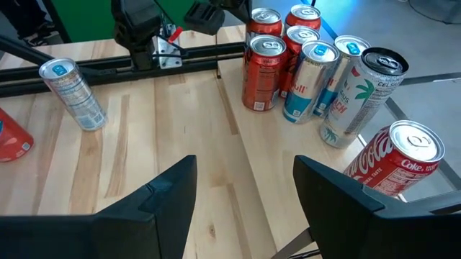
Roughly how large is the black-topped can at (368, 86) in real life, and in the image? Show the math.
Real size ≈ 15.5 cm
Edge pixels: (331, 144), (392, 51)
Size in the image = √((392 − 331)² + (144 − 51)²) = 111 px
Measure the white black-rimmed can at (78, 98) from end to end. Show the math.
Real size ≈ 13.9 cm
Edge pixels: (51, 59), (99, 128)
Size in the image = √((99 − 51)² + (128 − 59)²) = 84 px
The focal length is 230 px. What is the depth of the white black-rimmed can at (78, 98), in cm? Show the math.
Depth = focal length × real size / size in the image = 230 × 13.9 / 84 = 38.1 cm
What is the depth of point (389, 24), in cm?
233.6
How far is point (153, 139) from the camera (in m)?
0.45
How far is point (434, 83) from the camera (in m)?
1.80
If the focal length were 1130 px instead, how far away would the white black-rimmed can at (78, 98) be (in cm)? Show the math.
Depth = focal length × real size / size in the image = 1130 × 13.9 / 84 = 187.0 cm
